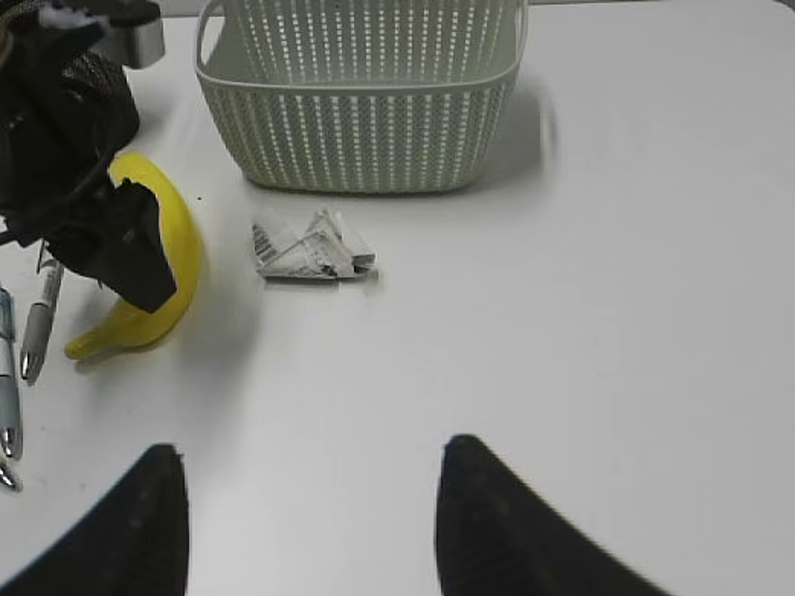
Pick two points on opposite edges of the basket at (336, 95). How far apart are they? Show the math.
Actual size ≈ 18.6 cm
Edge pixels: (205, 96), (508, 96)
Apparent size = 508 − 205 = 303 px
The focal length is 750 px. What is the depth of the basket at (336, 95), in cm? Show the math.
Depth = focal length × actual size ÷ apparent size = 750 × 18.6 ÷ 303 = 46.0 cm
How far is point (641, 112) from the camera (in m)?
0.54
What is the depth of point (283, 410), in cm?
40.8
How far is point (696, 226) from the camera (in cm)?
46.4
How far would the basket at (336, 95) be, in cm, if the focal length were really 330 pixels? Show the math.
Depth = focal length × actual size ÷ apparent size = 330 × 18.6 ÷ 303 = 20.3 cm
